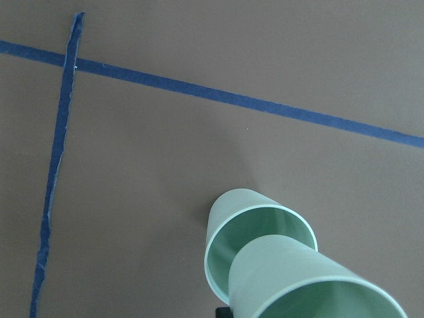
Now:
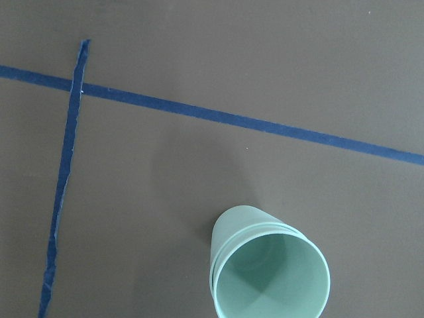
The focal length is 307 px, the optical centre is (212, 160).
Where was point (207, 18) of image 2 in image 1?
out of view
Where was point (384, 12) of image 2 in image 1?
out of view
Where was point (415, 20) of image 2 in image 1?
out of view
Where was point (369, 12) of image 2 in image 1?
out of view
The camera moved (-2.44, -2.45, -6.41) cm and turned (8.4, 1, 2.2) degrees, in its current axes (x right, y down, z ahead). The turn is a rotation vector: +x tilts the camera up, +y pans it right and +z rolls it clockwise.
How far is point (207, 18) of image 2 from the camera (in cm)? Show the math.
Match in image 1: out of view, so can't triangulate
Estimated depth ≈ 28.2 cm
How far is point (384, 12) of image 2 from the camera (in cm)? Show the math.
Match in image 1: out of view, so can't triangulate
Estimated depth ≈ 30.0 cm
